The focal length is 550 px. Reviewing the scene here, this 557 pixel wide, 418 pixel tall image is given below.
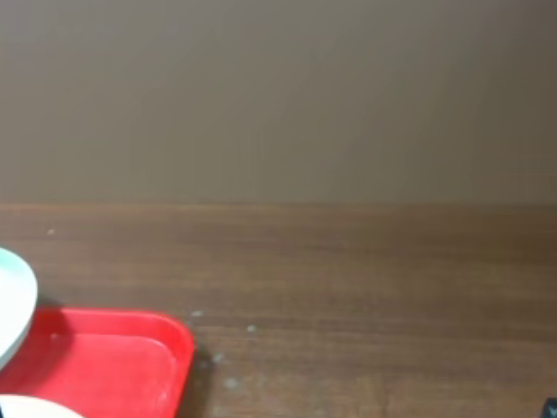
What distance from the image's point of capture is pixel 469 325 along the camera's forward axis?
0.428 m

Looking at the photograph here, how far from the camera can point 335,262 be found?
516mm

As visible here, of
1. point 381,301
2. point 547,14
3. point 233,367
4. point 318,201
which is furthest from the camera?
point 318,201

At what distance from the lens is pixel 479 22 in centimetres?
54.7

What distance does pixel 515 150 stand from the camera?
603 mm

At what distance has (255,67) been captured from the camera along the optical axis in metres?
0.570

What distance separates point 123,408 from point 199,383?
0.052 meters

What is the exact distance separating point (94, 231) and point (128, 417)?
0.278m

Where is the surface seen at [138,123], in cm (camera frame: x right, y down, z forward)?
(-15.2, -9.3, 59.8)

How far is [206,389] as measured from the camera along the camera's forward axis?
363mm

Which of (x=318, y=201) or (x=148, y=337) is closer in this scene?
(x=148, y=337)

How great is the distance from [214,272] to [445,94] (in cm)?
30.2

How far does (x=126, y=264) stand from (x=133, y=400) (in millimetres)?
184

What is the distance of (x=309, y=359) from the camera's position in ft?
1.283

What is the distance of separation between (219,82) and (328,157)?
0.466ft

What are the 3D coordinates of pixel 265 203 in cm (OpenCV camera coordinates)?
(-1.5, -0.7, 63.6)

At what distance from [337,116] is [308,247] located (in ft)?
0.484

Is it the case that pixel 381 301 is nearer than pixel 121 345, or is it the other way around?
pixel 121 345

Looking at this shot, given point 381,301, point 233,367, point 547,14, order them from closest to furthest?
point 233,367
point 381,301
point 547,14

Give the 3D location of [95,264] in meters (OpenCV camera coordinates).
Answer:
(-0.171, 0.052, 0.512)

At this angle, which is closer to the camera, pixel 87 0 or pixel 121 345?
pixel 121 345

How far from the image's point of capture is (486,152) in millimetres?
604

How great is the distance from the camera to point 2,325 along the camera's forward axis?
402 mm
